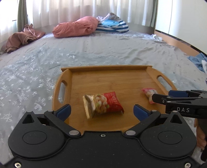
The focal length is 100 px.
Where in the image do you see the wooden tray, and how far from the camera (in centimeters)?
(110, 77), 31.9 centimeters

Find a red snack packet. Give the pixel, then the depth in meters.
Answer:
(103, 103), 0.191 meters

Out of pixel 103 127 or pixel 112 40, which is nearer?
pixel 103 127

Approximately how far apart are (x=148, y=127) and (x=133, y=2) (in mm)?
1766

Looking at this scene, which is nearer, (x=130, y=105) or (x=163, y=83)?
(x=130, y=105)

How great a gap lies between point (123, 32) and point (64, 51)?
0.89 m

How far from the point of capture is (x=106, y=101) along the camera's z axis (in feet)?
0.64

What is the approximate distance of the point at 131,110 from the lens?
220 mm

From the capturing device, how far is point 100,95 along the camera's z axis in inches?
8.02

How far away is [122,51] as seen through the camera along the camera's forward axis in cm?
54.4

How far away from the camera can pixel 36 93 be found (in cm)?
23.3

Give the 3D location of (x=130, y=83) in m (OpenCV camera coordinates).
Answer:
(0.087, 0.006, 0.303)

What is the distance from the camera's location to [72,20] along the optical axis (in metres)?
1.21

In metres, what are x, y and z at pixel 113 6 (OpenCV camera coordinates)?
(0.161, -1.182, 1.176)

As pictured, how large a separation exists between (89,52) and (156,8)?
162.9cm

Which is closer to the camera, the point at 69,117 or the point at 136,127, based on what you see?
the point at 136,127

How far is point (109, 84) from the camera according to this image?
0.29m

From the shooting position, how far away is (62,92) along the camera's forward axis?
0.25m

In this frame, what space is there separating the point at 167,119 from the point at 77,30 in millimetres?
986
